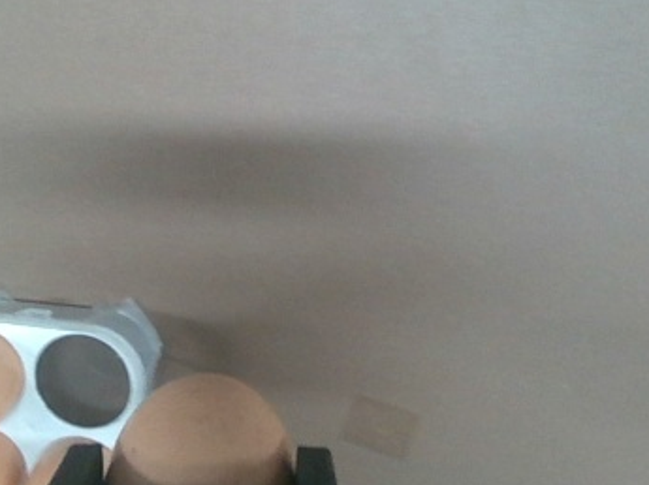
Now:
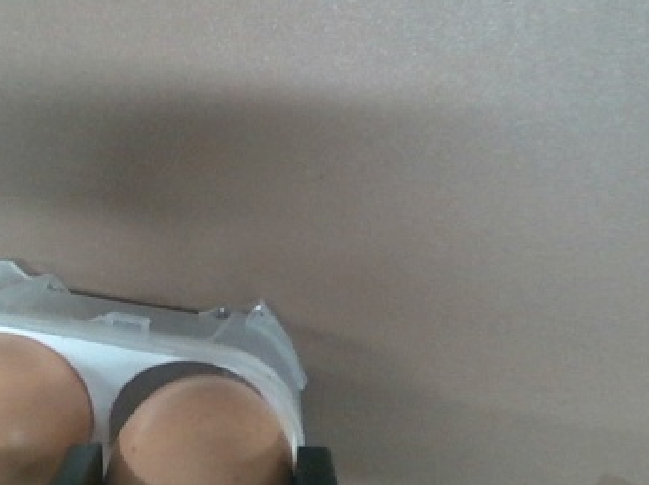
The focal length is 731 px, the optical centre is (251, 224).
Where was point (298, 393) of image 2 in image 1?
[153, 356]
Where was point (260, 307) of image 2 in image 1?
[128, 300]
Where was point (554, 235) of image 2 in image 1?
[301, 244]
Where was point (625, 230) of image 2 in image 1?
[343, 238]
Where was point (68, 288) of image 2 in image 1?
[10, 297]
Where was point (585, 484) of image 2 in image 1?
[346, 401]
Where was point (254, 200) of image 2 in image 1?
[120, 236]
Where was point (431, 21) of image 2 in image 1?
[210, 122]
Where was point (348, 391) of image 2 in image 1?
[191, 351]
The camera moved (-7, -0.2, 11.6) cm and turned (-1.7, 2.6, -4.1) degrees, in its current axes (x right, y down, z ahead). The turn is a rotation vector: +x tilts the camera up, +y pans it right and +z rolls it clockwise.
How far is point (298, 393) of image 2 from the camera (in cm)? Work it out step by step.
In image 1: (153, 356)
Lens distortion: small
Corrected for the turn = (153, 356) rotated by (1.7, -2.6, 4.1) degrees = (111, 326)
Parallax in x = 111 - 298 = -187 px
Pixels from centre = 111 - 251 = -140 px
Depth = (focal length * move right - pixels from centre * move ahead) / parallax = (731 * (-7) - (-140) * 11.6) / (-187) = (-5117 - (-1624)) / (-187) = -3493 / (-187) = 18.7 cm
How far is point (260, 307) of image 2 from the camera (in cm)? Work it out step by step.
In image 1: (128, 300)
Lens distortion: small
Corrected for the turn = (128, 300) rotated by (1.7, -2.6, 4.1) degrees = (90, 269)
Parallax in x = 90 - 260 = -170 px
Pixels from centre = 90 - 251 = -161 px
Depth = (focal length * move right - pixels from centre * move ahead) / parallax = (731 * (-7) - (-161) * 11.6) / (-170) = (-5117 - (-1867.6)) / (-170) = -3249.4 / (-170) = 19.1 cm
